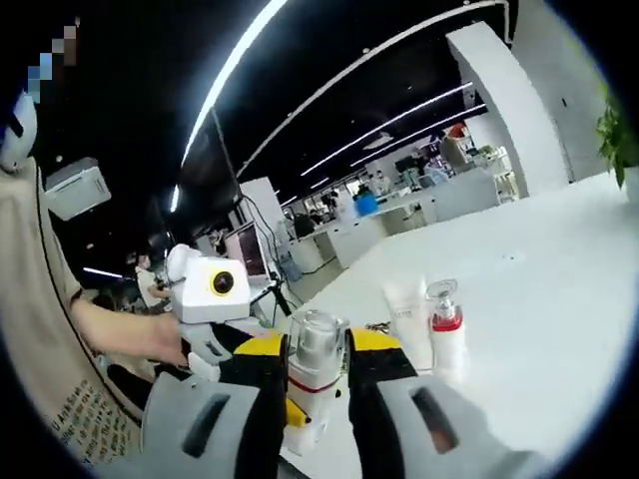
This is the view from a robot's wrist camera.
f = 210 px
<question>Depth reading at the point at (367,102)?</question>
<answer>~3.17 meters</answer>
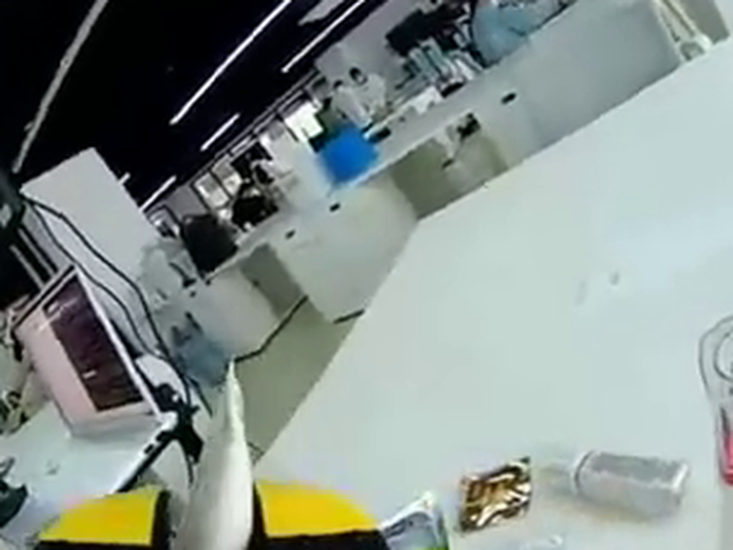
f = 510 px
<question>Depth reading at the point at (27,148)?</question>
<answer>~3.52 meters</answer>
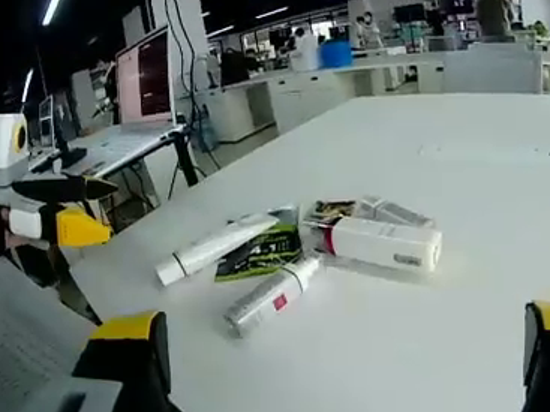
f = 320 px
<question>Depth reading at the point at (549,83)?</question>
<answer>~1.72 meters</answer>
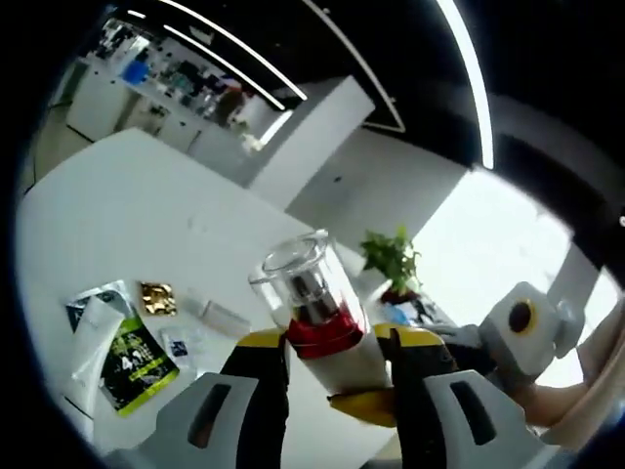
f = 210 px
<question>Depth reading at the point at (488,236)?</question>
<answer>~1.86 meters</answer>
